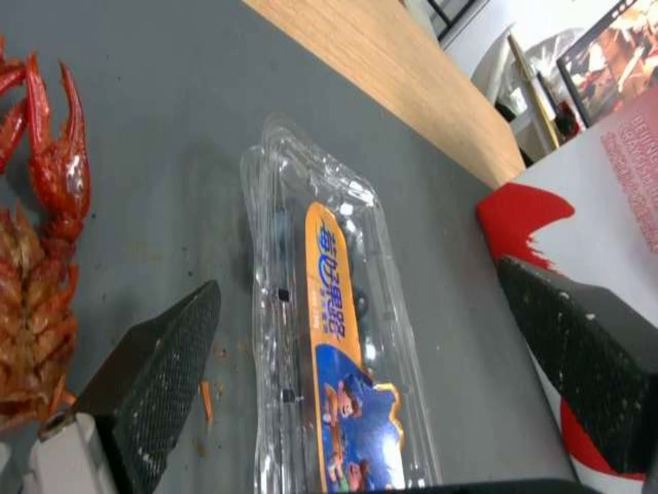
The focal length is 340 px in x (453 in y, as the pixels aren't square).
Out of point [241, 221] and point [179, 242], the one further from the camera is point [241, 221].
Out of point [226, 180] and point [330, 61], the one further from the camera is point [330, 61].
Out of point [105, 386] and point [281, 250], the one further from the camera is point [281, 250].
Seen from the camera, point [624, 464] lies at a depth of 7 cm.
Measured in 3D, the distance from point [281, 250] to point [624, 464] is 16 cm.
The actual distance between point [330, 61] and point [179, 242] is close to 22 cm.
